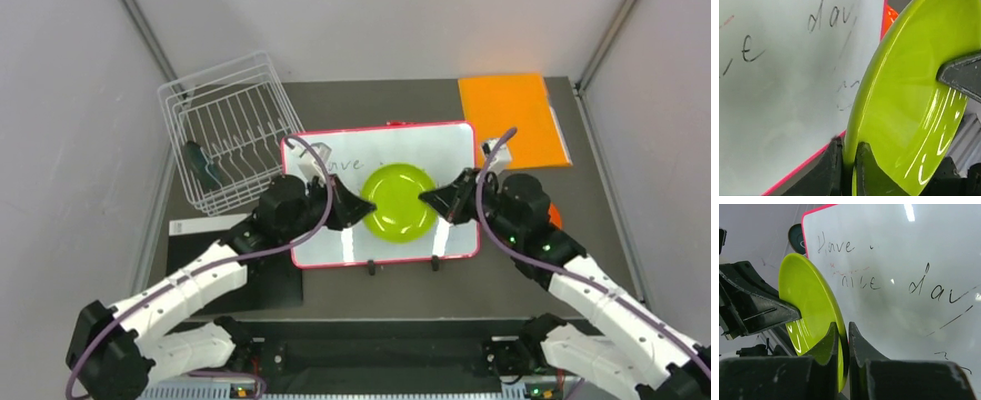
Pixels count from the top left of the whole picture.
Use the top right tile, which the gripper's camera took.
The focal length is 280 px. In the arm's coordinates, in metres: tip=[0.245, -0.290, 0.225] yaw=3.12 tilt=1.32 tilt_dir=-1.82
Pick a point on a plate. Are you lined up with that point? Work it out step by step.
Plate: at (915, 105)
Where the gripper would land if it went straight down: (741, 177)
Gap right in the image: about 0.059 m
Gap up in the image: about 0.040 m
Image right, in the arm's axes = (cos(yaw), sin(yaw)) = (cos(3.12), sin(3.12)) = (-1.000, 0.022)
Image up, in the arm's axes = (-sin(yaw), cos(yaw)) = (-0.022, -1.000)
Move = gap right * image right + gap up * image up = 0.059 * (-1.000, 0.022) + 0.040 * (-0.022, -1.000) = (-0.060, -0.039) m
Goal = tip + move = (0.245, -0.290) + (-0.060, -0.039) = (0.185, -0.329) m
Distance to move = sqrt((-0.060)^2 + (-0.039)^2) = 0.072 m
Lined up (within 0.02 m)? 0.072 >= 0.02, so no
